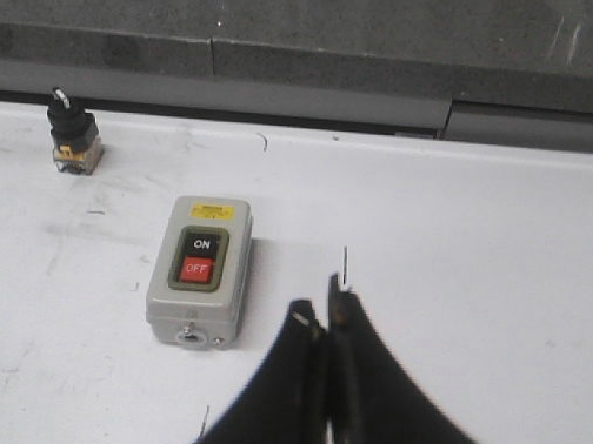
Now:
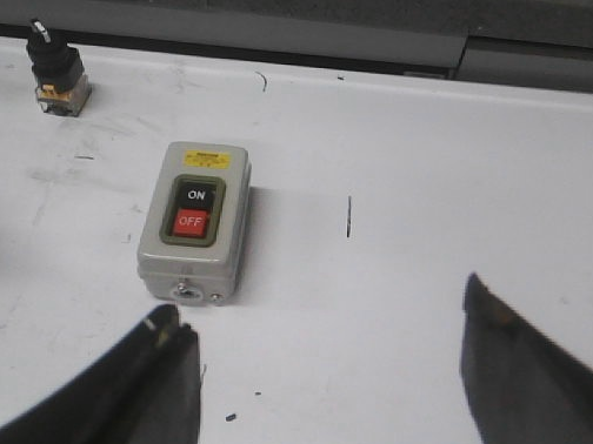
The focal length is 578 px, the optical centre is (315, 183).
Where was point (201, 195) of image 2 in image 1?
[206, 244]
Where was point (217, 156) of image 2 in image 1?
[221, 209]
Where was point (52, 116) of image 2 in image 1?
[66, 175]
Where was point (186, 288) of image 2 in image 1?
[191, 331]
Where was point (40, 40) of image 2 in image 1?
[60, 106]
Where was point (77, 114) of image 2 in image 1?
[90, 173]
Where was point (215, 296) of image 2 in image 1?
[218, 340]
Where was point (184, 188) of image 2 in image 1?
[190, 238]
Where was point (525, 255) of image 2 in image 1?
[512, 302]
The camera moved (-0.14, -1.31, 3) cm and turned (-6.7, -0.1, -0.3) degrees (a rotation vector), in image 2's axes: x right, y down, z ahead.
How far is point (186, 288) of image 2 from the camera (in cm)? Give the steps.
Match in image 1: (191, 331)
Lens distortion: small
Corrected for the turn = (191, 331) rotated by (6.7, 0.1, 0.3) degrees = (194, 260)
Shift in y = 260 - 288 = -28 px
Pixels from centre = 260 - 183 = 77 px
Depth = (focal length · move down - pixels from centre · move ahead) / shift = (578 · (-1.31) - 77 · 3) / (-28) = (-757.18 - 231) / (-28) = -988.18 / (-28) = 35.3 cm
